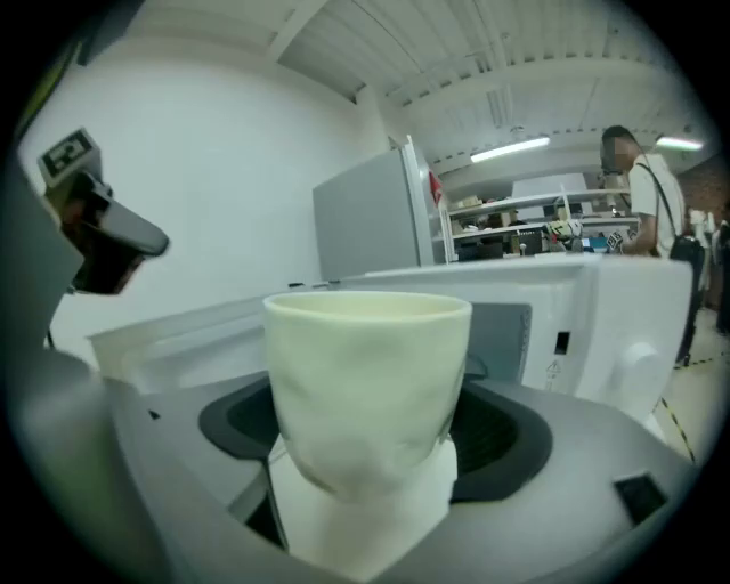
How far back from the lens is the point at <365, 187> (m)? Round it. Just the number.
0.65
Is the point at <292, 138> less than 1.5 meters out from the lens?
yes
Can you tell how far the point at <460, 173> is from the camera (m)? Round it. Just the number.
2.52
